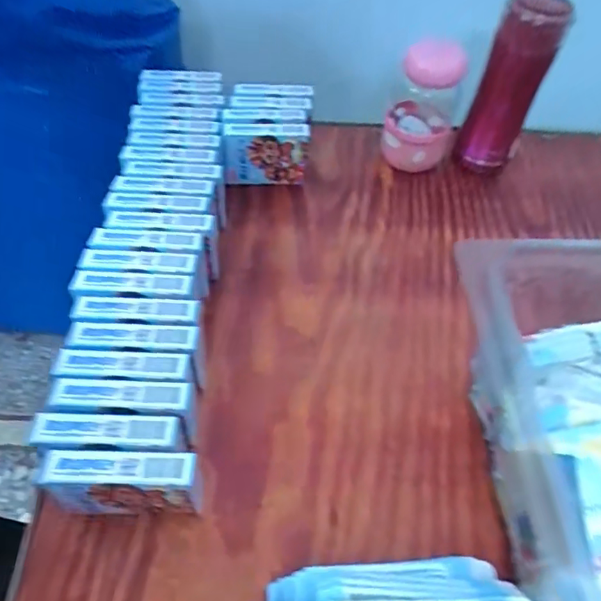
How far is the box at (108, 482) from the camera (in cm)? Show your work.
Endpoints: (35, 480), (201, 484)
Actual size ~ 11.1 cm
Size in the image = sqrt((201 - 35)**2 + (484 - 480)**2) = 166 px
Focal length ~ 510 px
Depth = focal length * actual size / size in the image = 510 * 11.1 / 166 = 34.1 cm
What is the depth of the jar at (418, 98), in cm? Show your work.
Endpoints: (440, 39), (409, 172)
Actual size ~ 15.1 cm
Size in the image = sqrt((440 - 409)**2 + (172 - 39)**2) = 137 px
Depth = focal length * actual size / size in the image = 510 * 15.1 / 137 = 56.2 cm
